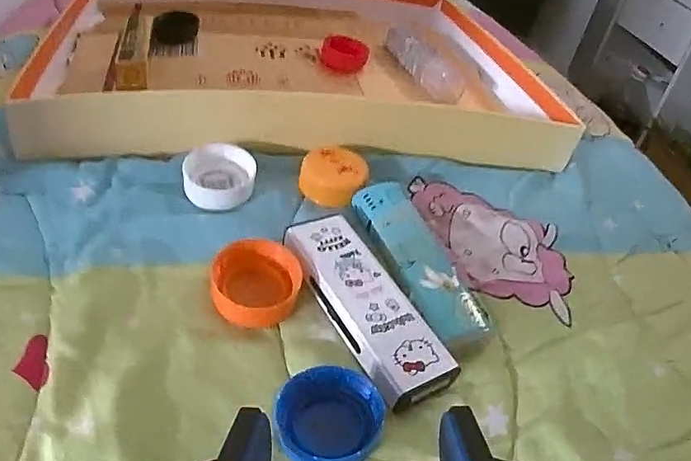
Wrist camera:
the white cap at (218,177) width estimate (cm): 3.1
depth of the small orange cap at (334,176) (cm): 20.7
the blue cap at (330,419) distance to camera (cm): 14.4
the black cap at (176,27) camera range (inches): 10.7
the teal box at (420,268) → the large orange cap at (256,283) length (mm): 59
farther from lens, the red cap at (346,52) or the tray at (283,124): red cap
